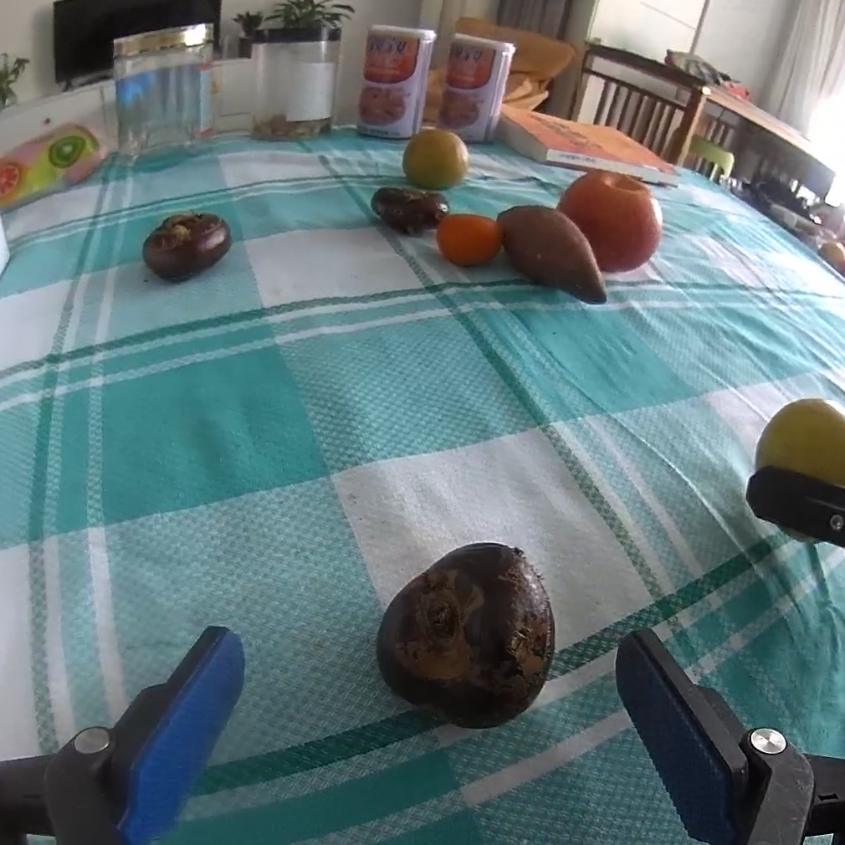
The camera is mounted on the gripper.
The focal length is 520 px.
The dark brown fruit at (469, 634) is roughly 4.0 cm across.
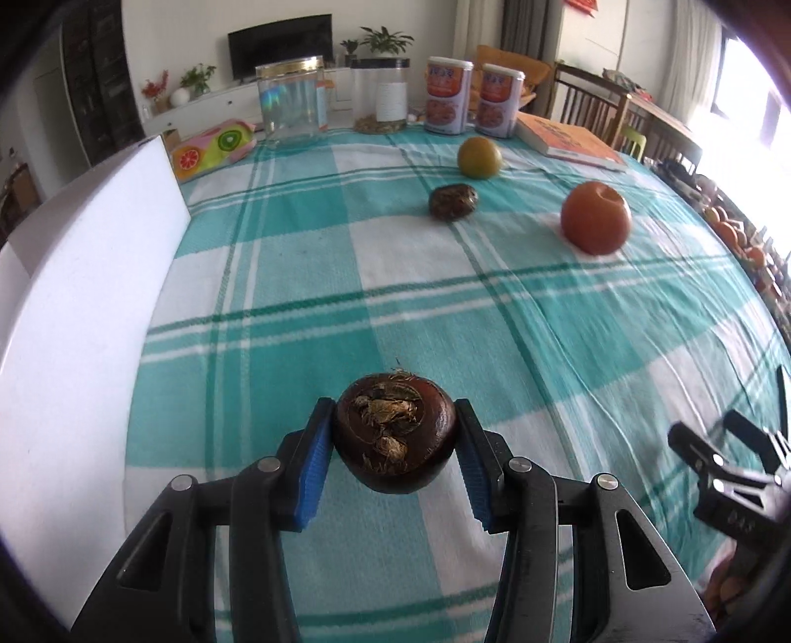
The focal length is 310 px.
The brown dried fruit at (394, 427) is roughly 4.2 cm across.
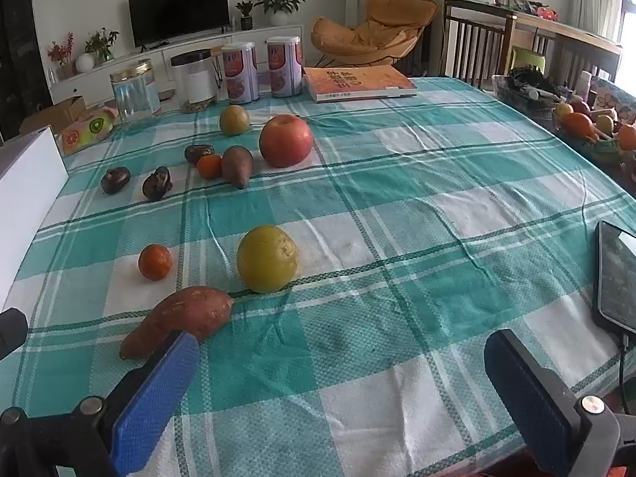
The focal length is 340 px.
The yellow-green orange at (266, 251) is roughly 4.7 cm across.
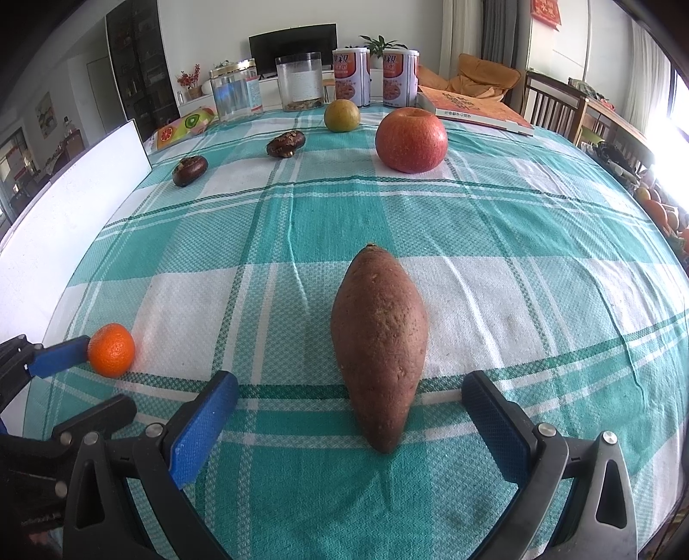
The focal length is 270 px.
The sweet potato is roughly 3.5 cm across.
